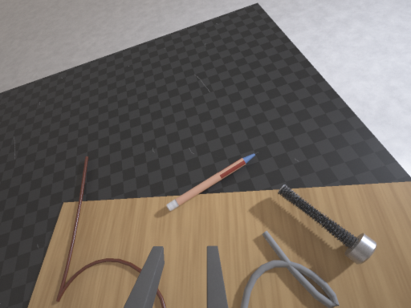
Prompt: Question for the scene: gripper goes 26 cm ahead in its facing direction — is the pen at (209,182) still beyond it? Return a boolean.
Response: False

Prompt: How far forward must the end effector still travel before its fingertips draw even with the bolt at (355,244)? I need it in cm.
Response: 6.2 cm.

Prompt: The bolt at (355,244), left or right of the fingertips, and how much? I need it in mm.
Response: 125 mm to the right.

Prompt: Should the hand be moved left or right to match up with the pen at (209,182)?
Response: Right.

